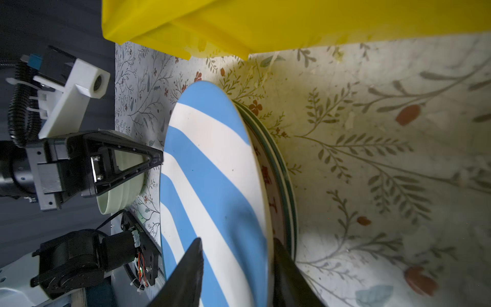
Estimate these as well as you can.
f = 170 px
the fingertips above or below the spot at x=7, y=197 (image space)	below
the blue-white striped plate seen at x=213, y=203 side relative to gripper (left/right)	left
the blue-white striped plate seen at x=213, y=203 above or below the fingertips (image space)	above
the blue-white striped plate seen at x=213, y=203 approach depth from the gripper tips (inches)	1.4
